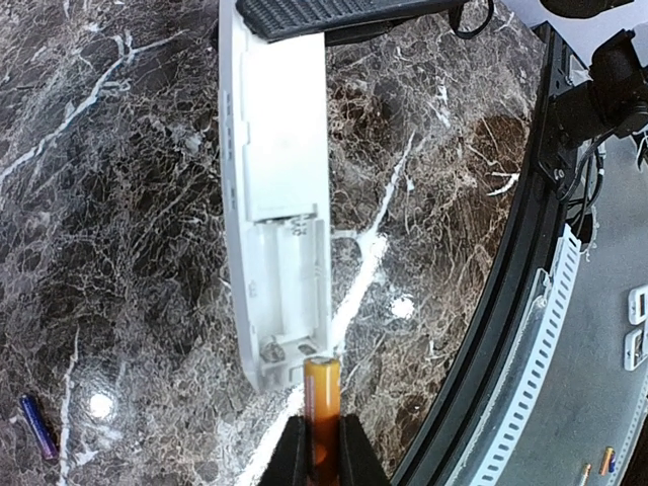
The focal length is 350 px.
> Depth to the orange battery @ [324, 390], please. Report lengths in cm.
~8.7 cm.
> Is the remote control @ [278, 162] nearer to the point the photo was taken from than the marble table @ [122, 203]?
Yes.
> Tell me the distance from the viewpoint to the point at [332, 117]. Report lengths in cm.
~24.0 cm.
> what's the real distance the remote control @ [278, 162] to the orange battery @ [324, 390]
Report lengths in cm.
~6.3 cm.
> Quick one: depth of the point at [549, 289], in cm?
~29.0 cm.
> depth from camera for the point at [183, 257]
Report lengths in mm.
~199 mm.
